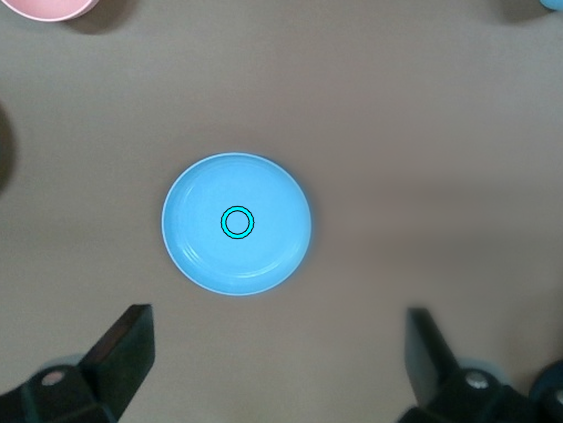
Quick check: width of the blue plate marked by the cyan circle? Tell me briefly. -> 7.9 inches, roughly.
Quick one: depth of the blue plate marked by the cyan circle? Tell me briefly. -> About 23.3 inches.
